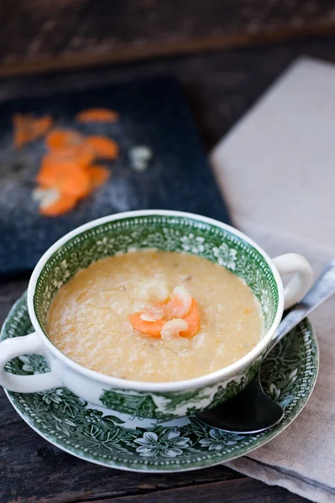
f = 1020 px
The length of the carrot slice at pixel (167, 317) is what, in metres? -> Roughly 0.032 metres.
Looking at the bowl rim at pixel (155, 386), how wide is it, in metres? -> My estimate is 0.107 metres.
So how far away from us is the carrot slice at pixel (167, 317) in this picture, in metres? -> 0.486 metres from the camera.
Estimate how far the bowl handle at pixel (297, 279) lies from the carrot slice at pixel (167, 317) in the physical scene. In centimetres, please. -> Best guess: 7.1 centimetres.
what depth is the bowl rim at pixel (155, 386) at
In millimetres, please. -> That's 433 millimetres.
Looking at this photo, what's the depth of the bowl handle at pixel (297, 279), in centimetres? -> It's roughly 50.9 centimetres from the lens.
